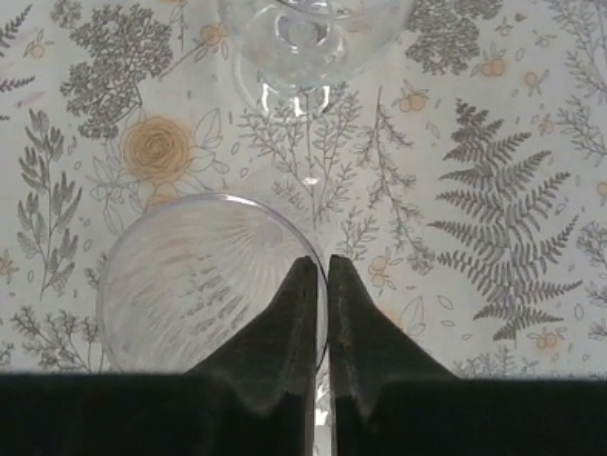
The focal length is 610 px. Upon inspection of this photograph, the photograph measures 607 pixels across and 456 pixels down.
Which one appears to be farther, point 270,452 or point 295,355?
point 295,355

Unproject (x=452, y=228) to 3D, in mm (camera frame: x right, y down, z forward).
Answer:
(95, 0, 385)

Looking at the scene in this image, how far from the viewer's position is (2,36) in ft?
1.175

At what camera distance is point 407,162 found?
0.382 metres

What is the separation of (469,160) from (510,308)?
10.0cm

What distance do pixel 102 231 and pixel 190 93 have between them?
9.8 centimetres

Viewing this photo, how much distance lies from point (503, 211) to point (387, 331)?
31.5cm

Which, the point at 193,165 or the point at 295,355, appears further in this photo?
the point at 193,165

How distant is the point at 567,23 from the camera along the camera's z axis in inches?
15.31

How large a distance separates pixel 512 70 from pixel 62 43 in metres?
0.282

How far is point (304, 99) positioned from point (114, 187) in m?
0.126

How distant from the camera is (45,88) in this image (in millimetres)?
361

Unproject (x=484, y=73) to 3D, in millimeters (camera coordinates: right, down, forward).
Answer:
(118, -101, 385)

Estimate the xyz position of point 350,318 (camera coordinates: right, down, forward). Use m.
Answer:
(0.008, 0.015, 0.101)

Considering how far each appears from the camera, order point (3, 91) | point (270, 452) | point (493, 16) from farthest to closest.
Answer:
point (493, 16) > point (3, 91) > point (270, 452)

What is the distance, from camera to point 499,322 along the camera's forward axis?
39.0 centimetres

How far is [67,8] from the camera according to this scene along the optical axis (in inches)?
14.20

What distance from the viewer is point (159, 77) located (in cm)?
36.7

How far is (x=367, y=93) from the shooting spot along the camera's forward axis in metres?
0.378

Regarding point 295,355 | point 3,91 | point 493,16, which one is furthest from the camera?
point 493,16

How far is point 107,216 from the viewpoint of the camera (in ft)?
1.202

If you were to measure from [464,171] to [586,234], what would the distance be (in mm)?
94

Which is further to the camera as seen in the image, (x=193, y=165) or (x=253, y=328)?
(x=193, y=165)
